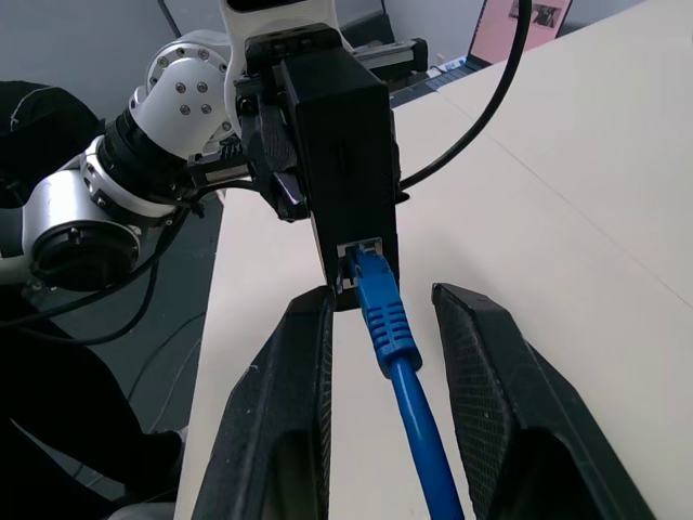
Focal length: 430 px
- Looking at this photo, what's the depth of the point at [271, 27] (cm)? Just the number.
= 16
- Please report the distance between the lens and the point at [180, 199]. Give it in cm. Just the number.
= 27
- Work out how far the point at [180, 199] is from the point at [161, 230]. Give it in cm. Just the number.
= 5
